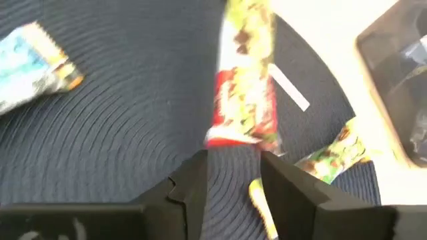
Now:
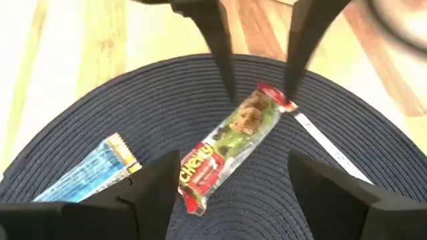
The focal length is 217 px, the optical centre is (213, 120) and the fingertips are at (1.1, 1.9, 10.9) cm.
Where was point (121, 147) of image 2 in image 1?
[42, 42]
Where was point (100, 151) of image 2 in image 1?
[12, 44]
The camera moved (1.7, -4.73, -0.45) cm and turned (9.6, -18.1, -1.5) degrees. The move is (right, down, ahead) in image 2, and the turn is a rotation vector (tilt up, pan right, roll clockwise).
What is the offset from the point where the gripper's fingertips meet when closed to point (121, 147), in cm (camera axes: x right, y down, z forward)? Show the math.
In image 1: (42, 42)
Lens distortion: small
With the camera's turn undone = (42, 42) rotated by (-9.6, 18.1, 1.5) degrees = (139, 87)
Disparity in y = 87 - 147 = -60 px
Pixels from centre = 87 - 120 = -33 px
Depth = (focal length * move down - pixels from centre * move ahead) / disparity = (217 * (-4.73) - (-33) * (-0.45)) / (-60) = (-1026.41 - 14.85) / (-60) = -1041.26 / (-60) = 17.4 cm
Right of the camera = (x - centre x) * depth / focal length = (121 - 213) * 17.4 / 217 = -7.4 cm
Down from the camera = (y - centre y) * depth / focal length = (147 - 120) * 17.4 / 217 = 2.2 cm
From the fingertips = (right, down, depth) - fingertips = (-7.4, 2.2, 17.4) - (1.1, 1.9, 10.9) = (-8.5, 0.3, 6.5) cm
Is that point where the fingertips would close? no
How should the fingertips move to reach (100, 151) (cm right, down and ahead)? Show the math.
In image 1: (12, 44)
Lens distortion: small
With the camera's turn undone = (12, 44) rotated by (-9.6, 18.1, 1.5) degrees = (119, 90)
Disparity in y = 90 - 151 = -61 px
Pixels from centre = 90 - 120 = -30 px
Depth = (focal length * move down - pixels from centre * move ahead) / disparity = (217 * (-4.73) - (-30) * (-0.45)) / (-61) = (-1026.41 - 13.5) / (-61) = -1039.91 / (-61) = 17.0 cm
Right of the camera = (x - centre x) * depth / focal length = (100 - 213) * 17.0 / 217 = -8.9 cm
Down from the camera = (y - centre y) * depth / focal length = (151 - 120) * 17.0 / 217 = 2.4 cm
From the fingertips = (right, down, depth) - fingertips = (-8.9, 2.4, 17.0) - (1.1, 1.9, 10.9) = (-10.0, 0.5, 6.1) cm
Is that point where the fingertips would close? no
